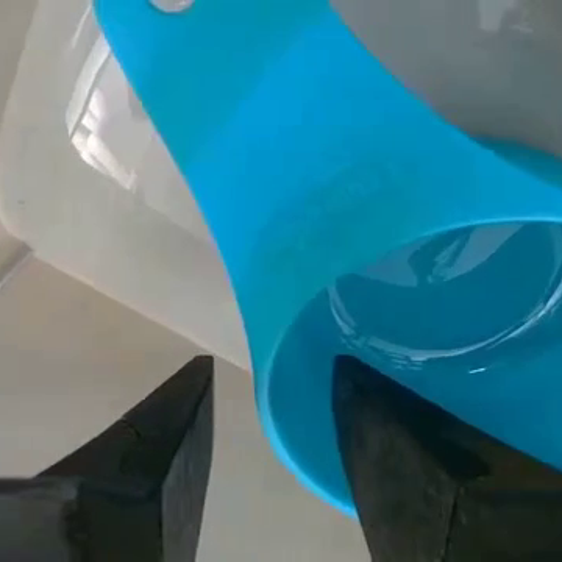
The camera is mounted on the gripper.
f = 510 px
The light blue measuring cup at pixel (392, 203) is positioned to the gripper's right.
